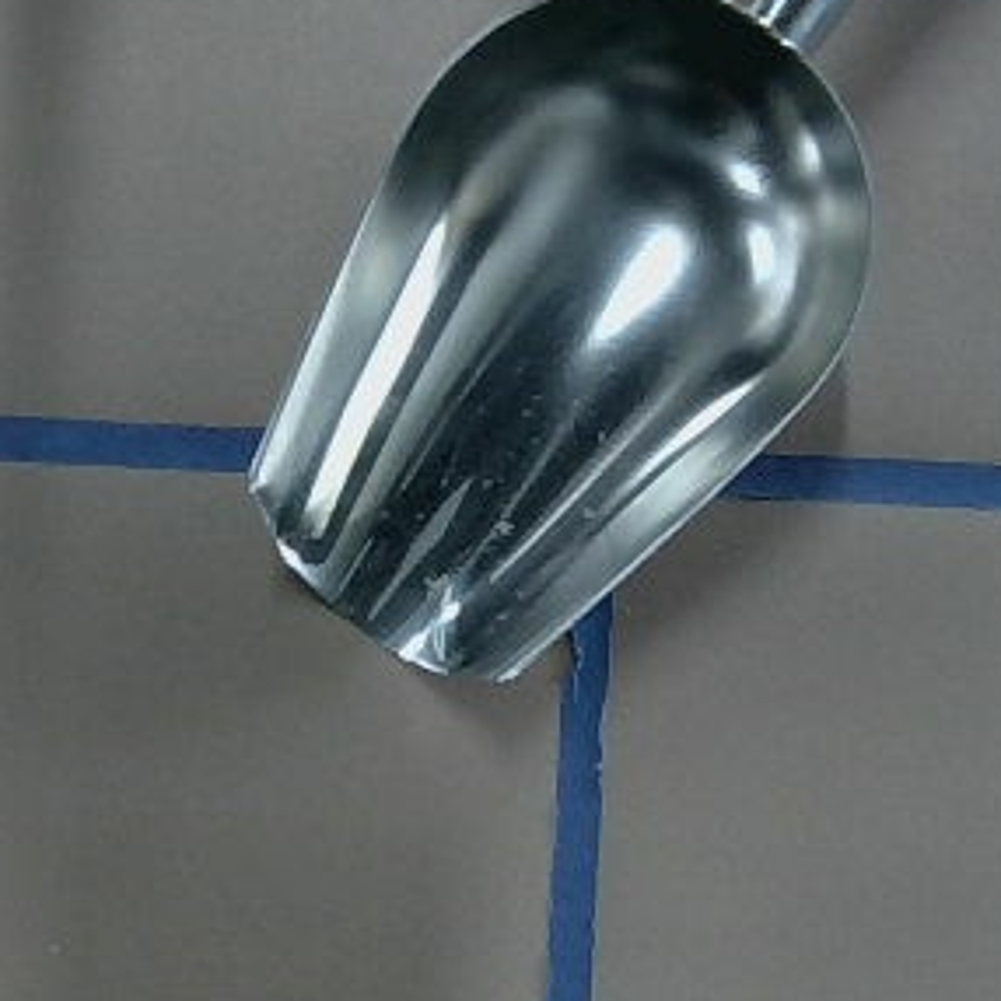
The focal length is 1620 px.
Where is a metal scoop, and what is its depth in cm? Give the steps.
Location: (603, 271)
Edge pixels: (484, 39), (866, 221)
Apparent size = sqrt((866 - 484)**2 + (221 - 39)**2) = 423 px
True size ~ 8.4 cm
Depth = focal length * true size / apparent size = 1620 * 8.4 / 423 = 32.2 cm
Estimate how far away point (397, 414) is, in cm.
33.9
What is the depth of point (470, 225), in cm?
33.5
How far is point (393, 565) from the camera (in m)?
0.344
